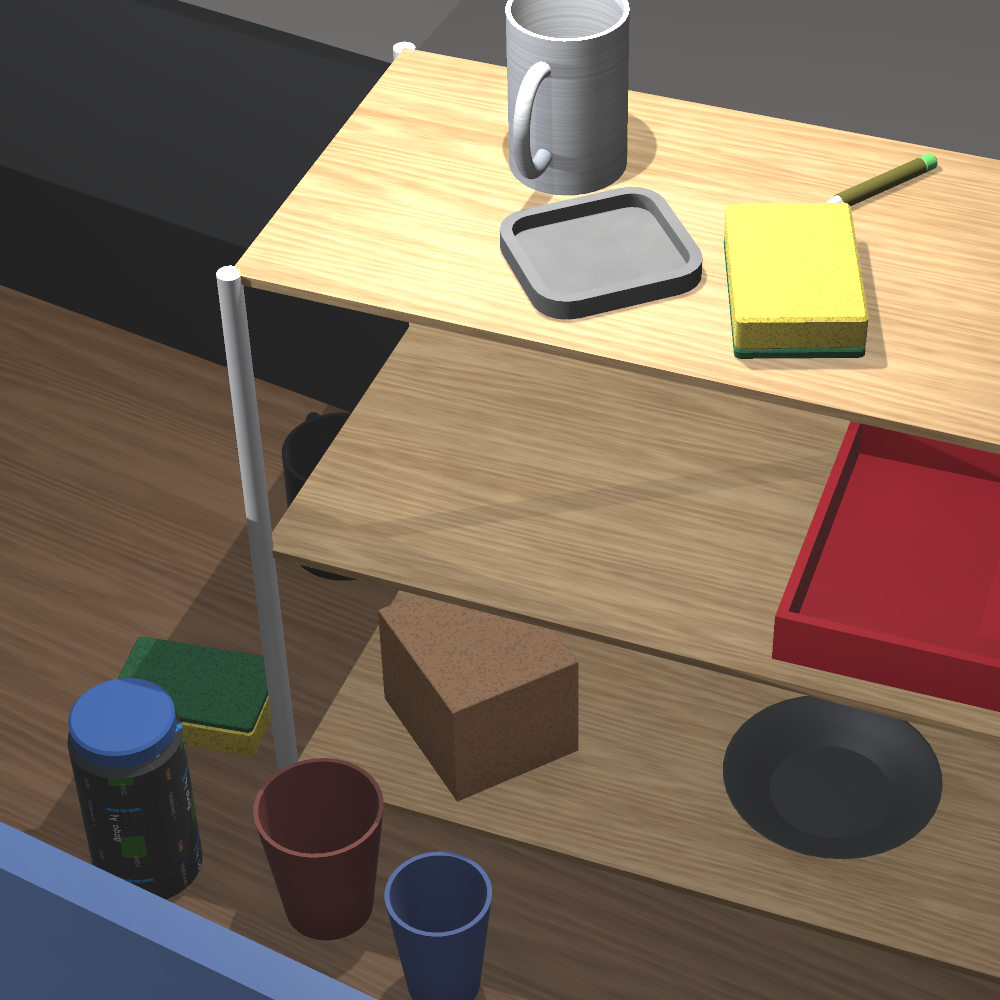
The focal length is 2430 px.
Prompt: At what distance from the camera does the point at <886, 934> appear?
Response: 1.57 m

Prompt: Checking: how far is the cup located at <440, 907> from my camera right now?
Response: 1.55 m

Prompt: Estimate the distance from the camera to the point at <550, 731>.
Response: 1.67 m

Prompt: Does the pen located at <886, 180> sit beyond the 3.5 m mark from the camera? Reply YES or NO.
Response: NO

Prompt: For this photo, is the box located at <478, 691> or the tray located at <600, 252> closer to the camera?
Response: the tray

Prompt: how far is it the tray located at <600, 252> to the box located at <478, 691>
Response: 0.35 m

